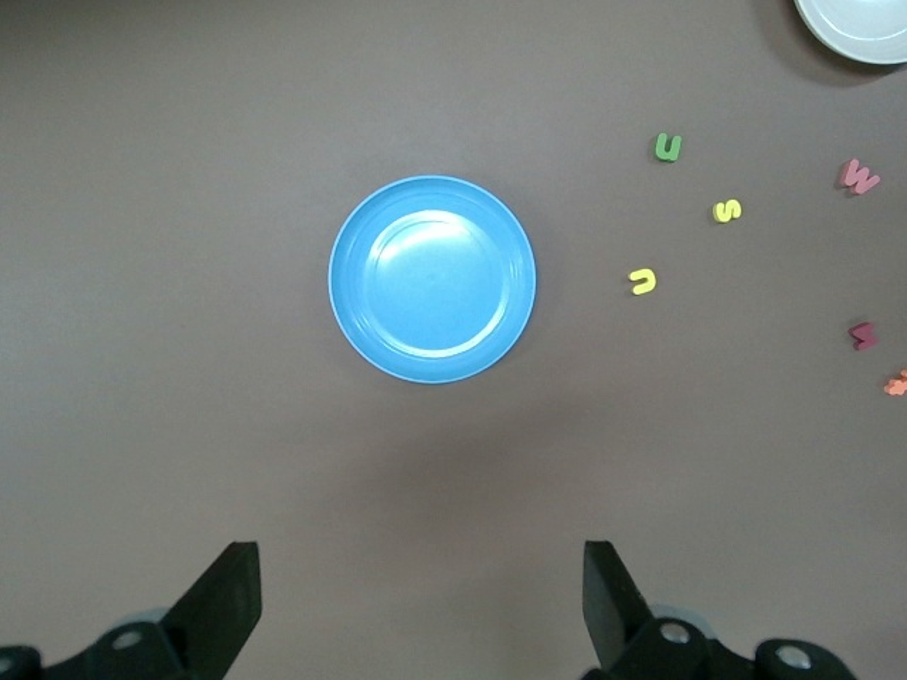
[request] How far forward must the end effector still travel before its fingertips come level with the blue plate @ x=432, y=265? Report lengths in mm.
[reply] Something like 385 millimeters.
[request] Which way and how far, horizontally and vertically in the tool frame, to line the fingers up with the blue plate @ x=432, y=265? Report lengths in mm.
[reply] Move the gripper 15 millimeters left and 108 millimeters up.
